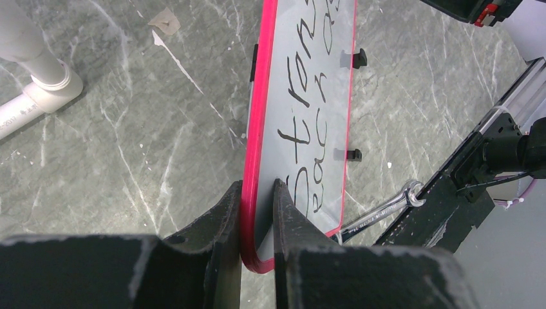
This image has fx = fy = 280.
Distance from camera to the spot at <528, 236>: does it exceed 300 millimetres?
yes
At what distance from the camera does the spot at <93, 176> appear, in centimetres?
Roughly 31.7 centimetres from the viewpoint.
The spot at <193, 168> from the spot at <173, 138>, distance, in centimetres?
About 4.5 centimetres apart.
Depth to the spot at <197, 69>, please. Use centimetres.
Its depth is about 36.5 centimetres.
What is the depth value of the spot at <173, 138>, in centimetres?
Maybe 34.8 centimetres.
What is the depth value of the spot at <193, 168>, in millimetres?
353 millimetres from the camera.
